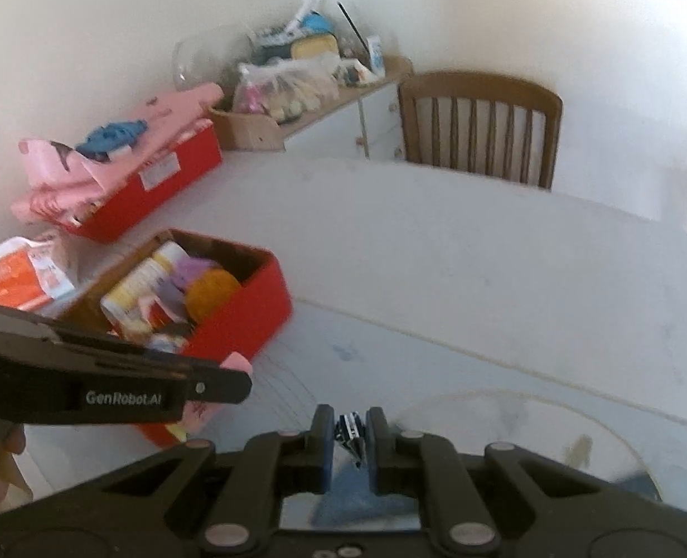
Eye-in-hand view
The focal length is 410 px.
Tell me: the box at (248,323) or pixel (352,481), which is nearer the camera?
pixel (352,481)
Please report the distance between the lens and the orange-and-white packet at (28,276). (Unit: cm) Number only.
45.6
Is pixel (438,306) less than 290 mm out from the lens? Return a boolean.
false
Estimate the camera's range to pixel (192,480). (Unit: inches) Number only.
2.8
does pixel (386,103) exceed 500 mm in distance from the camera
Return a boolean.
true
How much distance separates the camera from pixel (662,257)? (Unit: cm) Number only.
36.9
